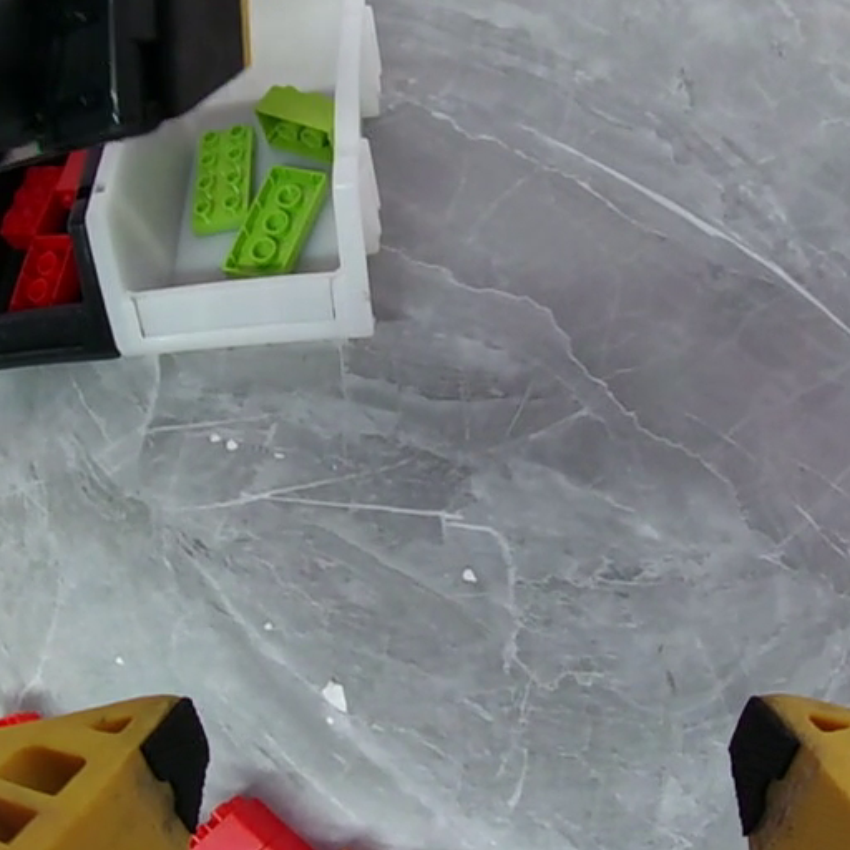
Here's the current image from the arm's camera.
(1) On a slide of this picture viewed from its reverse side, which way from the green lego at (289, 200) is the red lego at (50, 281), left or right?
Solution: right
(2) If every pixel's x is replaced by image width minus x, does the green lego at (289, 200) then sit to the left or right of the red lego at (50, 281)?
Solution: left
